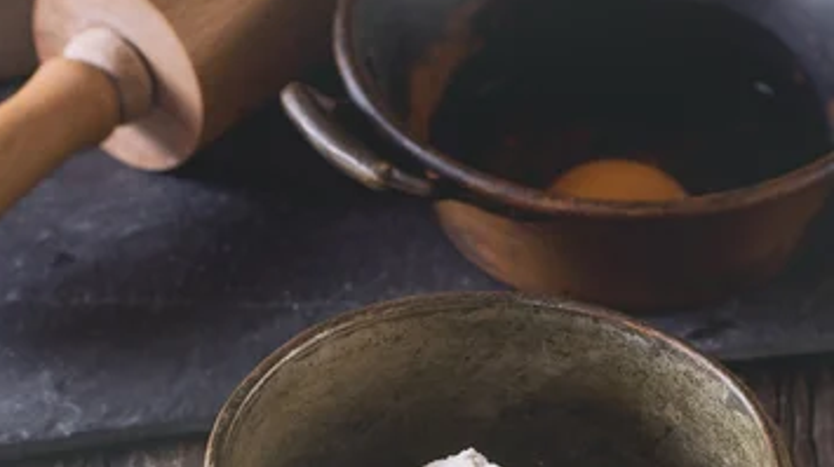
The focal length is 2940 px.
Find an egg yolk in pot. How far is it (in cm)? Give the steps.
Pixel: (616, 181)
Opposite edges: (550, 184), (680, 184)
Apparent size = 680 − 550 = 130 px
True size ≈ 4.2 cm
Distance from the camera = focal length × true size ÷ apparent size = 2940 × 4.2 ÷ 130 = 95.0 cm
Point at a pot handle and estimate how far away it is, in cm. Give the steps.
Pixel: (346, 144)
Opposite edges: (283, 92), (435, 195)
Apparent size = √((435 − 283)² + (195 − 92)²) = 184 px
True size ≈ 5.6 cm
Distance from the camera = focal length × true size ÷ apparent size = 2940 × 5.6 ÷ 184 = 89.5 cm
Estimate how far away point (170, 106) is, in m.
0.996
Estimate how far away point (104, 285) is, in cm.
97.8
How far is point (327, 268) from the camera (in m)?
0.982
